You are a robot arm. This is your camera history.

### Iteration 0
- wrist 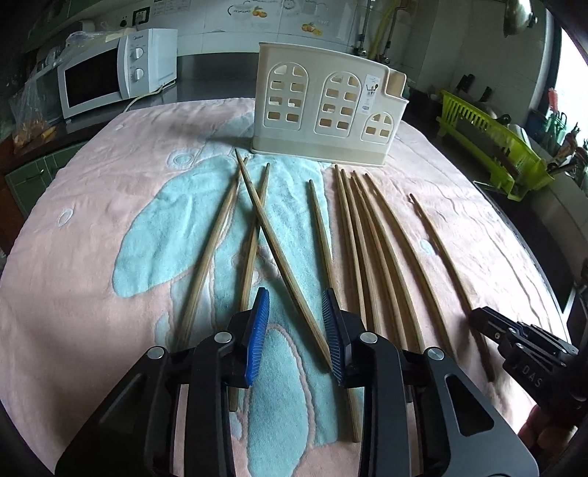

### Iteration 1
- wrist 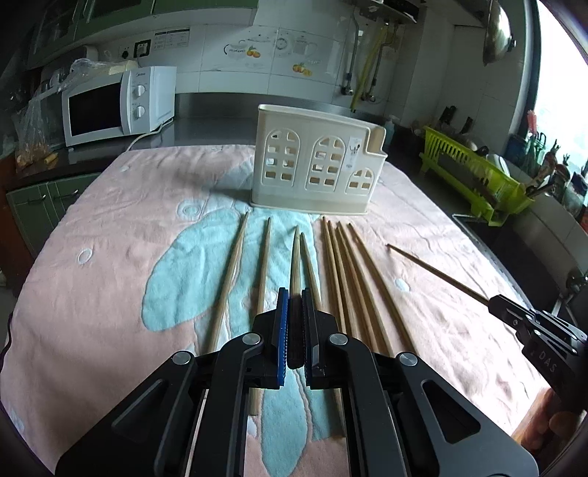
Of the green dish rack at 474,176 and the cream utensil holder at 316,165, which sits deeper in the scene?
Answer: green dish rack
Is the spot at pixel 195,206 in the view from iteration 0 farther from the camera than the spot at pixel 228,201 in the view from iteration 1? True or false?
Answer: false
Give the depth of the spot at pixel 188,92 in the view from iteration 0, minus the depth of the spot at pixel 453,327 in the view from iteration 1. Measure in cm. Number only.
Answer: 32.2
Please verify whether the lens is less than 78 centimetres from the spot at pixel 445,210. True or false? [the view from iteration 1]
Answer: true
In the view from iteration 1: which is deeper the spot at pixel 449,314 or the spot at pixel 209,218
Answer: spot at pixel 209,218
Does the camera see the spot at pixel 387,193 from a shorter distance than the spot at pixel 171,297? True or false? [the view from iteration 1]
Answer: false
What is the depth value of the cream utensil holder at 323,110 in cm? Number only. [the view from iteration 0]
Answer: 23.6
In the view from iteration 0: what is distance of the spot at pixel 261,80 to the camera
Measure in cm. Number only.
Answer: 20.8
